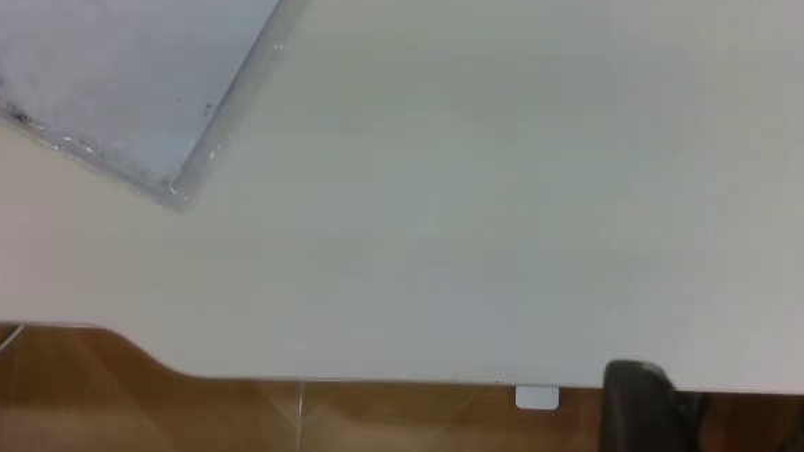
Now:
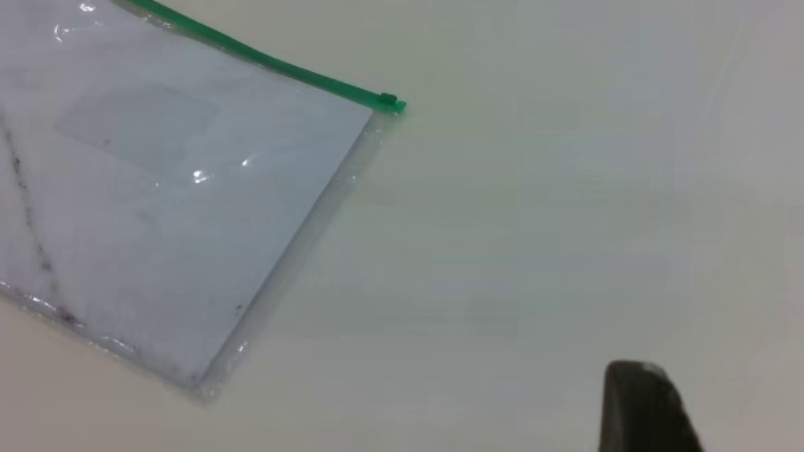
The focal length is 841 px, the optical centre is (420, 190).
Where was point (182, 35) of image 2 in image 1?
out of view
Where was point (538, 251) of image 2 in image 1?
[540, 42]
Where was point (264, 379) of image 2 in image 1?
[240, 184]
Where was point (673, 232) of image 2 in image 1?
[691, 19]
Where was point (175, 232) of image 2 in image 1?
[129, 17]
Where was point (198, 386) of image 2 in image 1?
[170, 191]
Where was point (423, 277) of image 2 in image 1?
[411, 73]
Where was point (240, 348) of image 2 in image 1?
[212, 153]
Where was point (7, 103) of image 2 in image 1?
out of view
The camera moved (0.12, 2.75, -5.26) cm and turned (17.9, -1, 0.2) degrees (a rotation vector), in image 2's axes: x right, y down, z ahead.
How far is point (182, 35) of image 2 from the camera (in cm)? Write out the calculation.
Same point in image 1: out of view, so can't triangulate
Estimated depth ≈ 60.1 cm
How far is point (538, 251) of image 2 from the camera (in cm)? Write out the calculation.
Same point in image 1: (540, 42)
Lens distortion: small
Corrected for the turn = (540, 42) rotated by (-17.9, 1, -0.2) degrees = (554, 307)
Parallax in y = 307 - 251 = 56 px
Pixels from centre = 307 - 190 = 117 px
Depth = (focal length × move down - pixels from centre × move ahead) / parallax = (841 × 2.75 - 117 × (-5.26)) / 56 = (2312.75 - (-615.42)) / 56 = 2928.17 / 56 = 52.3 cm
